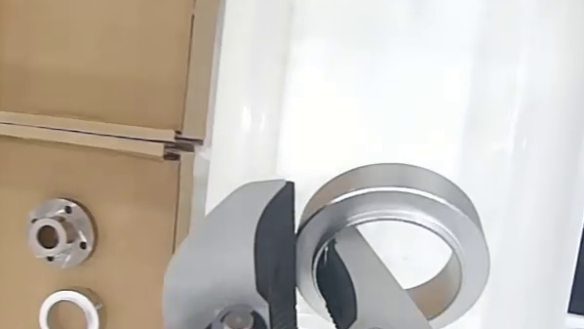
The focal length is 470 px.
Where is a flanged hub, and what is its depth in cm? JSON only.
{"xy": [58, 229], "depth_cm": 34.8}
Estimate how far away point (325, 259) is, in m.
0.121
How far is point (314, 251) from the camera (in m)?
0.122
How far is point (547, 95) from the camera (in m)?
0.338
